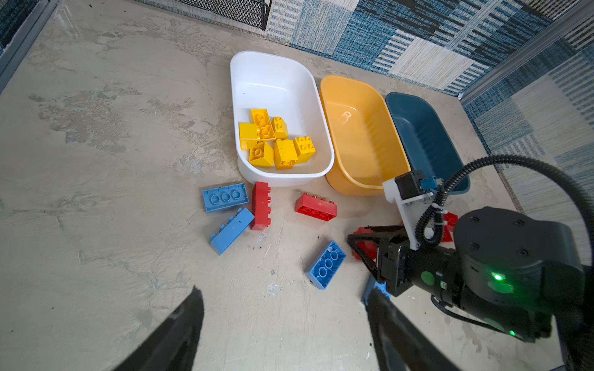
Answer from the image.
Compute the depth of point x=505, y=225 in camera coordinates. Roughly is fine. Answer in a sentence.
Point x=505, y=225 sits 0.18 m from the camera.
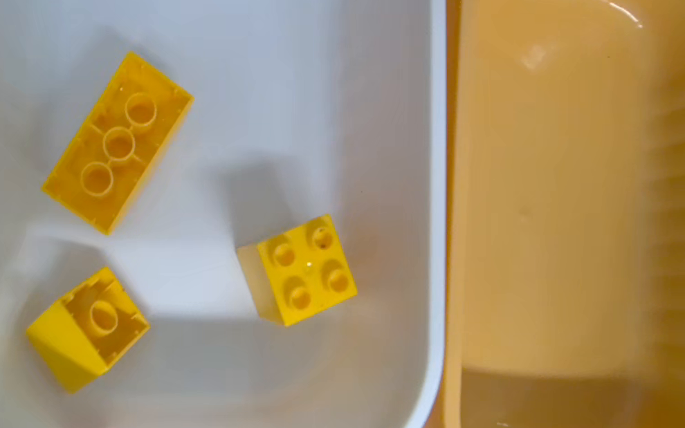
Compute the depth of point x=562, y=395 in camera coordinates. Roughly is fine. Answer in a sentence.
Point x=562, y=395 sits 0.26 m from the camera.
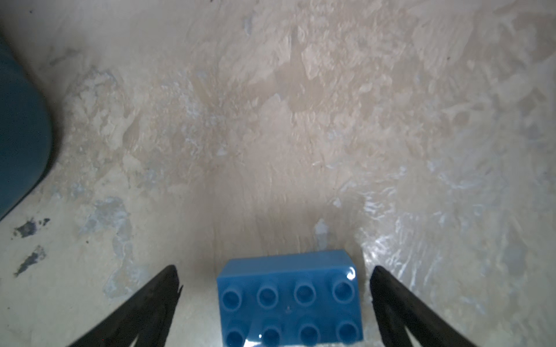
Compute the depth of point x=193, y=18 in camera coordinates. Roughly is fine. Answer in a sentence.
Point x=193, y=18 sits 0.12 m from the camera.
